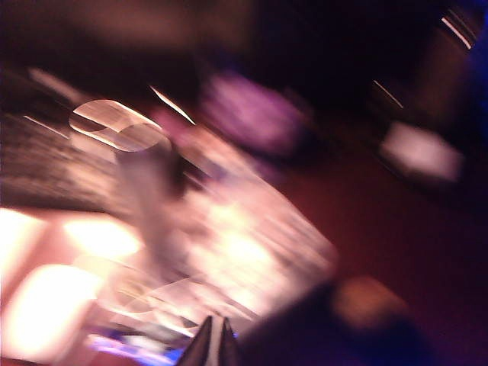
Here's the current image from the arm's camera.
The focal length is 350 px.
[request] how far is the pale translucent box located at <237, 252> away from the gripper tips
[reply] The gap is 30.1 cm.
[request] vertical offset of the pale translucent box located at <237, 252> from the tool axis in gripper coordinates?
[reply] Move 17.9 cm down.
